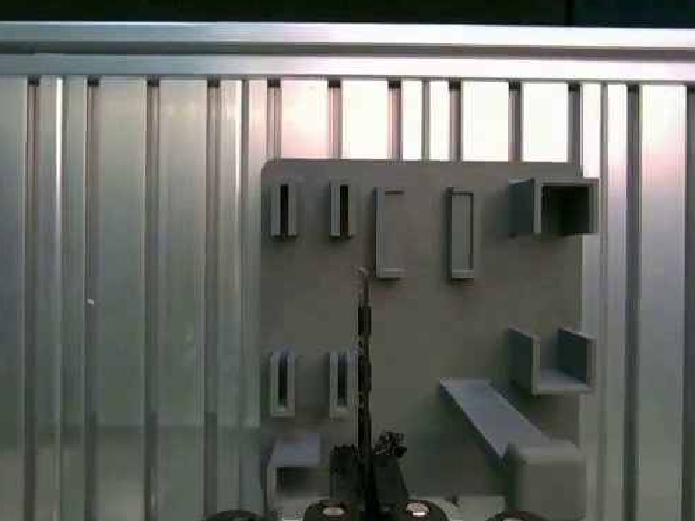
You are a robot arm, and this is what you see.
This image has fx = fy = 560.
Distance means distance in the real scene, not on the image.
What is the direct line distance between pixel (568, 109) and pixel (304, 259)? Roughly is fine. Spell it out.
two hundred one millimetres

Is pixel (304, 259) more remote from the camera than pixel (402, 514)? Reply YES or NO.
YES

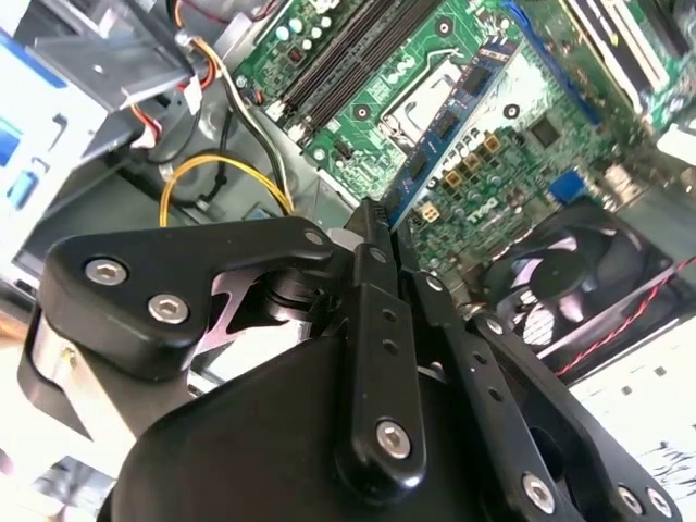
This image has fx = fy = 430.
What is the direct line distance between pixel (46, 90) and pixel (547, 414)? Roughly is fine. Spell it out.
one hundred eighty-eight millimetres

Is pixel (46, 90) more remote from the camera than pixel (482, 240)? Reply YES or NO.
NO

